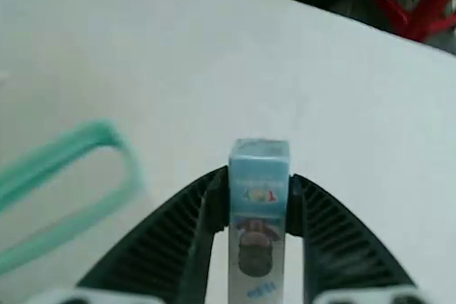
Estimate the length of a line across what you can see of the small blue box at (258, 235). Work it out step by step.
True size ≈ 1.9 cm
Opposite edges: (228, 235), (284, 235)
Size in pixels = 284 - 228 = 56 px
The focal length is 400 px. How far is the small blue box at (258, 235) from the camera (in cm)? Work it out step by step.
Distance from the camera = focal length × true size / size in pixels = 400 × 1.9 / 56 = 13.6 cm
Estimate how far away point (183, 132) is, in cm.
35.4
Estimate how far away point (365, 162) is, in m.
0.378
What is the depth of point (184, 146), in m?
0.351
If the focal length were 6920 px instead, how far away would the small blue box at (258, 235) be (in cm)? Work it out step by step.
Distance from the camera = focal length × true size / size in pixels = 6920 × 1.9 / 56 = 234.8 cm
